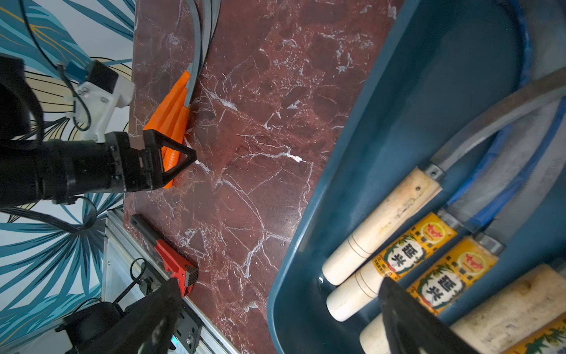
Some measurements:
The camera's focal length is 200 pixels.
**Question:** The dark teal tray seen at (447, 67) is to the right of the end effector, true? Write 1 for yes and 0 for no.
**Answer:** 1

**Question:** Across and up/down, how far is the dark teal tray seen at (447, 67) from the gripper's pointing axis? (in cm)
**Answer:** right 13.0, up 8.9

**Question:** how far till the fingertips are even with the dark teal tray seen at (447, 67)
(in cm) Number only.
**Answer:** 11.2

